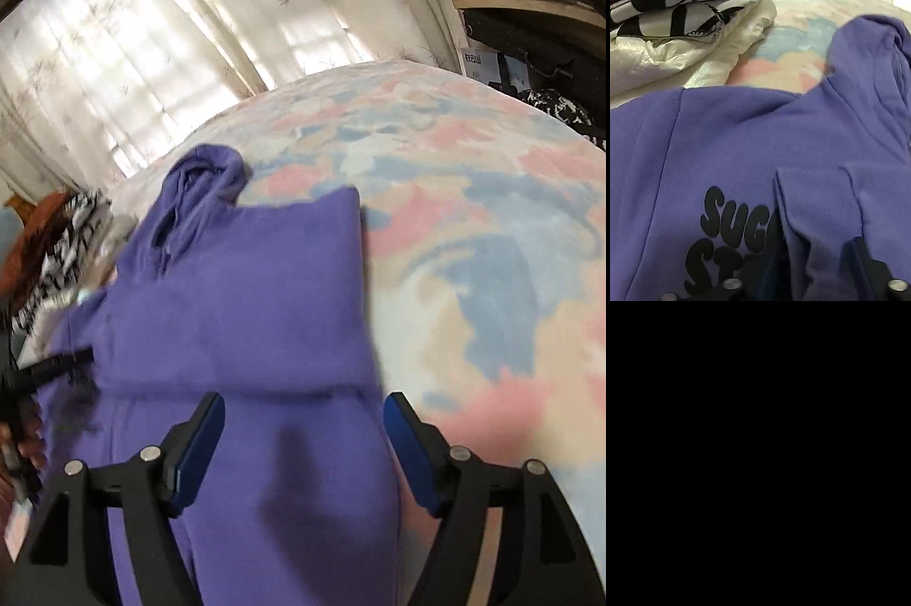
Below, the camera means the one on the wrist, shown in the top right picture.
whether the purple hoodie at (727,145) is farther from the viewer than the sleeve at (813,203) Yes
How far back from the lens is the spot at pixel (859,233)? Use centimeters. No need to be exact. I'd say 12 centimetres.
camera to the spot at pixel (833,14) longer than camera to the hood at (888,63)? Yes
